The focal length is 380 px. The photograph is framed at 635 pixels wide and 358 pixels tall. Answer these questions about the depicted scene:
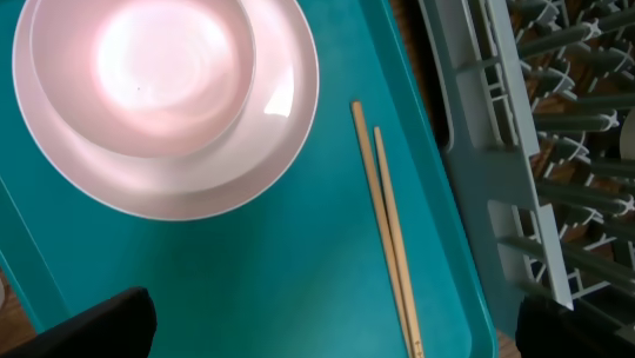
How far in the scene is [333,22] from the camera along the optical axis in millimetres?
272

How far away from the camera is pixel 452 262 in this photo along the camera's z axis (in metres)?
0.301

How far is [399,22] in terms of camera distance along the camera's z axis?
277 mm

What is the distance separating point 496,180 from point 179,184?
21.1 centimetres

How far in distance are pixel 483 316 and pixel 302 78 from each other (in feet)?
0.762

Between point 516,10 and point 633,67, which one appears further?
point 633,67

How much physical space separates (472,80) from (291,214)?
155mm

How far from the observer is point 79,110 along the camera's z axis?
0.243 meters

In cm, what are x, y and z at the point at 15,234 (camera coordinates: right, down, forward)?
(-20.2, 3.7, 26.6)

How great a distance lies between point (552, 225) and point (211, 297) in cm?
23.3

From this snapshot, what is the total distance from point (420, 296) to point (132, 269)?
8.62 inches

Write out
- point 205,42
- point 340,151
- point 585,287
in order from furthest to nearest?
point 585,287, point 340,151, point 205,42

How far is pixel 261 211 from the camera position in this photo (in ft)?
0.932

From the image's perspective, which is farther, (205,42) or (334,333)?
(334,333)

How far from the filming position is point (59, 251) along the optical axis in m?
0.274

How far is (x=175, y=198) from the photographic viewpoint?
26.8 cm

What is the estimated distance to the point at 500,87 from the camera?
8.69 inches

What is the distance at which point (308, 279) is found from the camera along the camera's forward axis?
29.4cm

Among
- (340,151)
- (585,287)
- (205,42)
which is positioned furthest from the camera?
(585,287)

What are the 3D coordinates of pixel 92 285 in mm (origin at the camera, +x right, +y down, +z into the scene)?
(-160, 76, 280)

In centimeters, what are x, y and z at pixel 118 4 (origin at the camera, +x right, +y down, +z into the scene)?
(-12.6, -11.1, 24.5)

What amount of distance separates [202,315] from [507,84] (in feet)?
0.840

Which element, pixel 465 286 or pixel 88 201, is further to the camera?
pixel 465 286
